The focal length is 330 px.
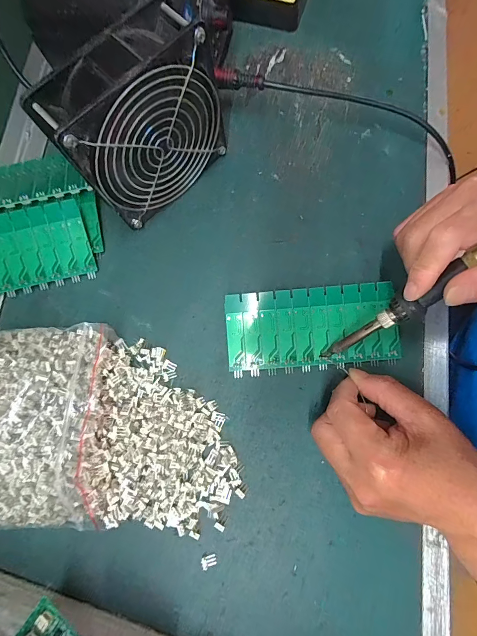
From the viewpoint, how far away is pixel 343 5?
0.336 metres

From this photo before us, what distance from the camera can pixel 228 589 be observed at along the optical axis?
246mm

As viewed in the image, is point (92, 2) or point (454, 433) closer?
point (454, 433)

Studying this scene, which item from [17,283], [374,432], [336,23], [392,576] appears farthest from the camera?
[336,23]

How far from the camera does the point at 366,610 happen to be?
0.773 ft

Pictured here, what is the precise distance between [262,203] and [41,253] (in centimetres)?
20.0

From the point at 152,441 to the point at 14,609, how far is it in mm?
133

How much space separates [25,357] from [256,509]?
0.213m

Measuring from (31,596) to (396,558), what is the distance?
26.1 cm

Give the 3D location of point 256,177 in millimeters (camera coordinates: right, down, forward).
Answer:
(18, -133, 310)

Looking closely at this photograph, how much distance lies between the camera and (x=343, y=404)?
21.3cm

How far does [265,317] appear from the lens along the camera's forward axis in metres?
0.272

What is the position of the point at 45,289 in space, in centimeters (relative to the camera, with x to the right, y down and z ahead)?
(-17.0, -2.6, 30.1)

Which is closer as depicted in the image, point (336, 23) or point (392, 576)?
point (392, 576)

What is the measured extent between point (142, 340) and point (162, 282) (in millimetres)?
54

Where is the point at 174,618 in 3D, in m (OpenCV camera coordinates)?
(-0.046, 0.217, 0.245)

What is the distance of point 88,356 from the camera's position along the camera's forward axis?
0.269m

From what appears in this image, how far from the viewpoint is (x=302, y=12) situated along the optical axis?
12.86 inches

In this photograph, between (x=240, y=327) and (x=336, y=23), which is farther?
(x=336, y=23)

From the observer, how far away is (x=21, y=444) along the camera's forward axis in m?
0.237

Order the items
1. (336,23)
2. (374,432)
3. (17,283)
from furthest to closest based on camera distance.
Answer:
1. (336,23)
2. (17,283)
3. (374,432)

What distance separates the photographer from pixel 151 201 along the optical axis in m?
0.288

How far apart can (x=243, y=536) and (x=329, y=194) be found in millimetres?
293
